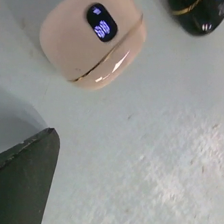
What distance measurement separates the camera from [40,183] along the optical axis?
5.14 inches

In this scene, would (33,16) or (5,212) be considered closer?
(5,212)

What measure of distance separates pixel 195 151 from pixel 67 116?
0.379 ft

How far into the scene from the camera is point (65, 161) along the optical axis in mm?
169

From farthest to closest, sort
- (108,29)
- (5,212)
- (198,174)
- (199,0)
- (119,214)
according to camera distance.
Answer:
(198,174) → (119,214) → (199,0) → (108,29) → (5,212)

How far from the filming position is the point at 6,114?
0.15m

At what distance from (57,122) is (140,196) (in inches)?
3.40

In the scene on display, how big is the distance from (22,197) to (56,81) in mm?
65

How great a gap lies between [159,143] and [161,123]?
0.59 inches

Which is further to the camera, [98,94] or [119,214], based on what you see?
[119,214]

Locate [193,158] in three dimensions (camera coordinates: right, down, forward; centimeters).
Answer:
(6.6, 3.7, 23.0)

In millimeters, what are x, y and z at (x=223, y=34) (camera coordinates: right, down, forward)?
(89, -62, 219)

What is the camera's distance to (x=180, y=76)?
0.20 metres

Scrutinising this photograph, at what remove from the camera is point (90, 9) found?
0.13m

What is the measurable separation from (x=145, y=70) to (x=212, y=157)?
0.11 m

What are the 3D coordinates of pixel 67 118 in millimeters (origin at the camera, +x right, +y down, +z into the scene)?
(-24, 3, 164)

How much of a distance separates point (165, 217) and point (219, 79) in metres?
0.12

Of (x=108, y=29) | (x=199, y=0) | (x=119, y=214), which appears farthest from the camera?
(x=119, y=214)

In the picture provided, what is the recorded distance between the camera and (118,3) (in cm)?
14.1

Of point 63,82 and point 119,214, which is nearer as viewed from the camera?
point 63,82

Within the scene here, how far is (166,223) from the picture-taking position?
229 mm

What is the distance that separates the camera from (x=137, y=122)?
191 millimetres

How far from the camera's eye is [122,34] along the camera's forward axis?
14.4 centimetres
